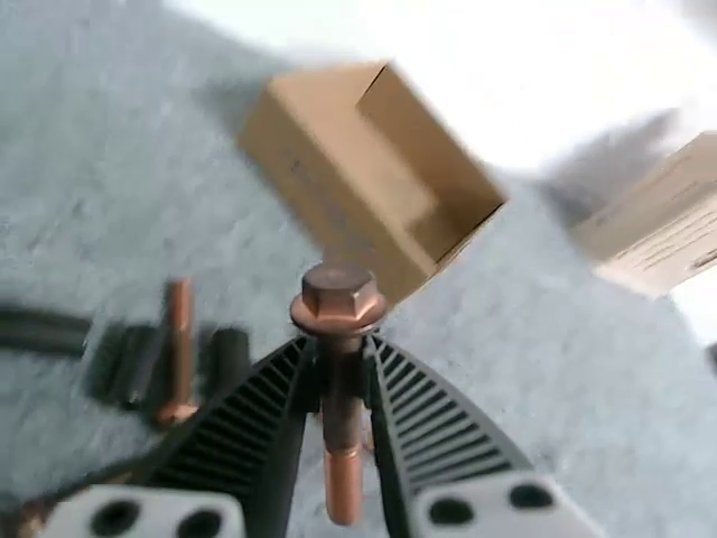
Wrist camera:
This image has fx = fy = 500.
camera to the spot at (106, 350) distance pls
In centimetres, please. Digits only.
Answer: 22.0
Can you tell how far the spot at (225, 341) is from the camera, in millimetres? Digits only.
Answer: 240
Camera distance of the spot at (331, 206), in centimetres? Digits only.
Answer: 31.1
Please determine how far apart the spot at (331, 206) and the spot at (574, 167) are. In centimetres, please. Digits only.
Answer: 39.2
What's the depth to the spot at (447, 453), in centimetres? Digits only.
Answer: 8.5
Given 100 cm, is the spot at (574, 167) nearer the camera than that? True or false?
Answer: True
